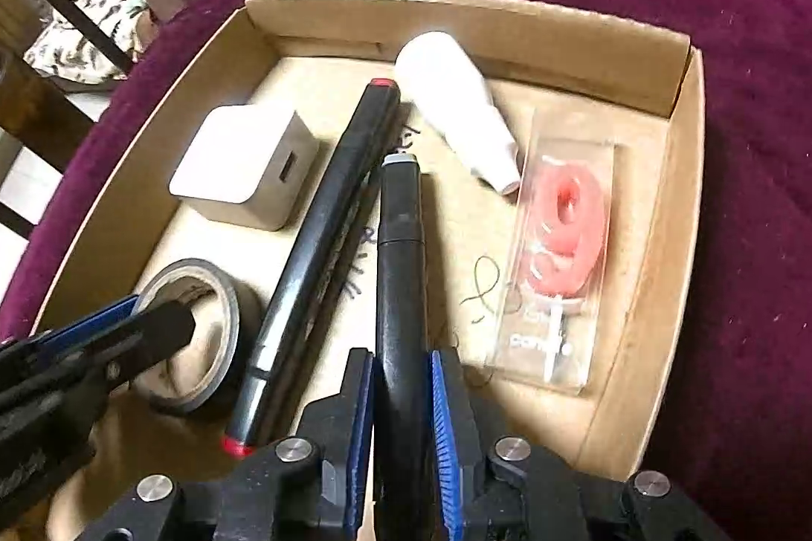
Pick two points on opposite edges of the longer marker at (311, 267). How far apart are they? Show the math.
Physical size ~ 1.5 cm
Opposite edges: (288, 258), (332, 275)
Size in the image = sqrt((332 - 288)**2 + (275 - 258)**2) = 47 px
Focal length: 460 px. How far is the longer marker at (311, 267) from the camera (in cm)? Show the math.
Depth = focal length * physical size / size in the image = 460 * 1.5 / 47 = 14.7 cm
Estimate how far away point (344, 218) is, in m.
0.149
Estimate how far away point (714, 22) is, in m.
0.155
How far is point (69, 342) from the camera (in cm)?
13.2
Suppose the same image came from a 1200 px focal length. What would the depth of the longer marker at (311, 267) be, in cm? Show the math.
Depth = focal length * physical size / size in the image = 1200 * 1.5 / 47 = 38.3 cm
